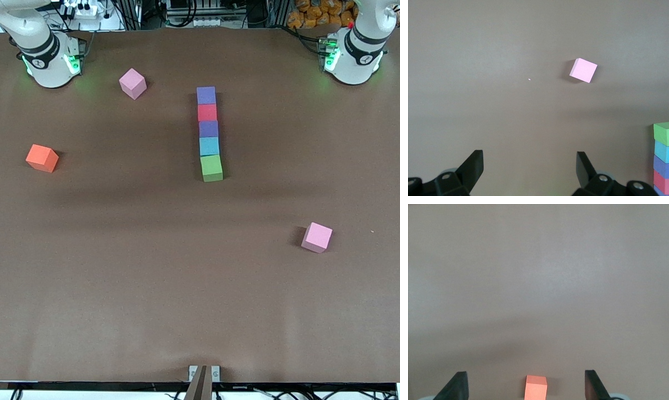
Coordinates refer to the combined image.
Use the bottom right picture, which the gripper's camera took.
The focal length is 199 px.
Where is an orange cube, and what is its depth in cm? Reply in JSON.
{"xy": [535, 389], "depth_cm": 59.6}
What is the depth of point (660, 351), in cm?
65.6
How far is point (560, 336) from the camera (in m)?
0.645
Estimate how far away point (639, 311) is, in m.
0.647
